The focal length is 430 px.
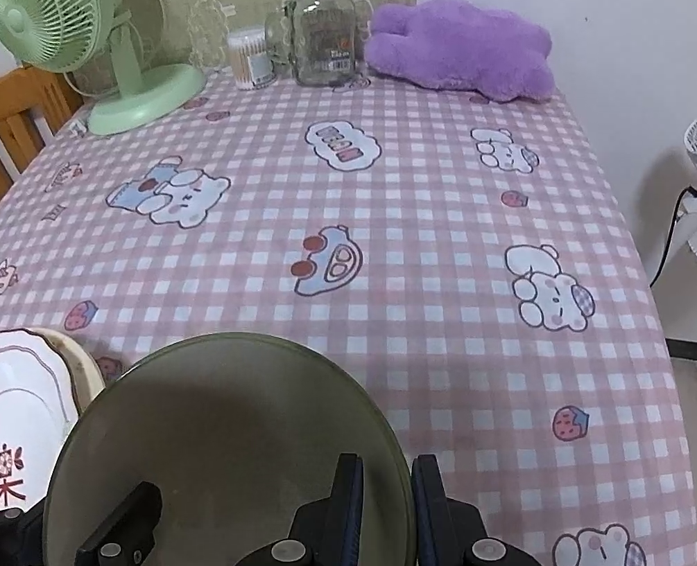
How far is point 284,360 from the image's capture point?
5.42 inches

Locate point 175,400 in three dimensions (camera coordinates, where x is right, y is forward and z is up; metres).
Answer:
(-0.065, 0.145, -0.041)

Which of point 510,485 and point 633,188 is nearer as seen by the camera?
point 510,485

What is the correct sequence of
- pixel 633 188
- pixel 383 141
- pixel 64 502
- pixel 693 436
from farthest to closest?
1. pixel 693 436
2. pixel 633 188
3. pixel 383 141
4. pixel 64 502

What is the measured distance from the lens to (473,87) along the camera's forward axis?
47.3 cm

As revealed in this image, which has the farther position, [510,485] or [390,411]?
[390,411]

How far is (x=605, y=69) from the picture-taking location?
0.489 m

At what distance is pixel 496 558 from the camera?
0.064 metres

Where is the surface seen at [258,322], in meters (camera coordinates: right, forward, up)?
(-0.059, 0.274, -0.025)

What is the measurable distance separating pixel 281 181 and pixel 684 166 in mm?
682

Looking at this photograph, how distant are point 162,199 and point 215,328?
6.56 inches

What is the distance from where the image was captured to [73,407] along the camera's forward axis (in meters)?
0.182

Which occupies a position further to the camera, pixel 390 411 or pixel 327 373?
pixel 390 411

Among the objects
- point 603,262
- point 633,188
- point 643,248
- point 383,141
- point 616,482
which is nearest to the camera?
point 616,482

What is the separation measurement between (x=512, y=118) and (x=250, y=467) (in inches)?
17.75

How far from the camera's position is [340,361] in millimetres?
253

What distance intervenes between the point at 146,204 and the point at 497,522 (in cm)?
37.7

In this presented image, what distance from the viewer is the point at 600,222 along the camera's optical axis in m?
0.329

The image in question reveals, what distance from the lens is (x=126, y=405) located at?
138 millimetres

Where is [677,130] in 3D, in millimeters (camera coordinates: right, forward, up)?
(524, 521, 285)

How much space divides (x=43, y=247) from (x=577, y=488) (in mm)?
484

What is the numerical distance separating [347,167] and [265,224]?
0.313ft

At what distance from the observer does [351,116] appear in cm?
43.8
